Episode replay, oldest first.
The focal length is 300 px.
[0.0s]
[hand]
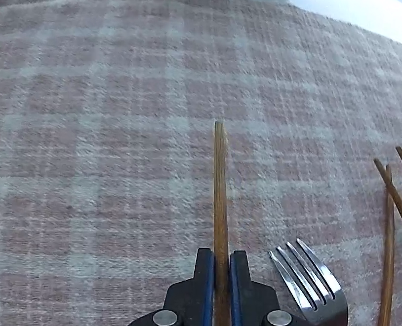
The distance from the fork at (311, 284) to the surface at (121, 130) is 0.126 metres.
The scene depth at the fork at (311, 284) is 0.132 metres.
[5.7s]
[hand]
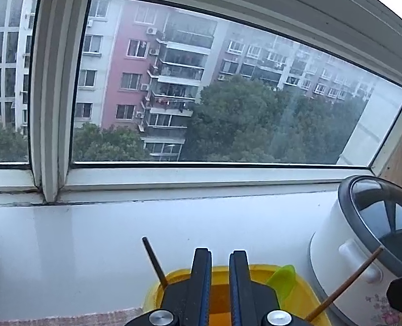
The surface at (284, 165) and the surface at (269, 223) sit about 0.203 metres from each other.
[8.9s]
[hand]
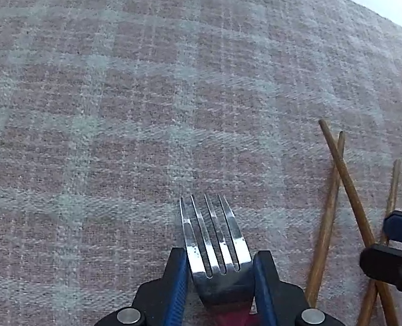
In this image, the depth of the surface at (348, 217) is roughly 0.159 metres.
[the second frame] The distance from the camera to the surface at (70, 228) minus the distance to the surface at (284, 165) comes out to -0.293 metres.
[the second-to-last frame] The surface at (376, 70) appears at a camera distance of 0.589 metres.
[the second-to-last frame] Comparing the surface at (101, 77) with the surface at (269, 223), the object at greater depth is the surface at (269, 223).
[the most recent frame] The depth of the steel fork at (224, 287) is 0.109 metres.
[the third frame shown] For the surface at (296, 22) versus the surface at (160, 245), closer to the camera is the surface at (160, 245).
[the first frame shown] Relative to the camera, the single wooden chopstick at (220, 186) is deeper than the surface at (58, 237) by 0.025 metres.
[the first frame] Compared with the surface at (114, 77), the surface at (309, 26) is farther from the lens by 0.075 metres.
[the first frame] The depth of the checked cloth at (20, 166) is 0.140 metres.
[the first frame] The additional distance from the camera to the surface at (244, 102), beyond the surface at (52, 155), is 0.042 metres.
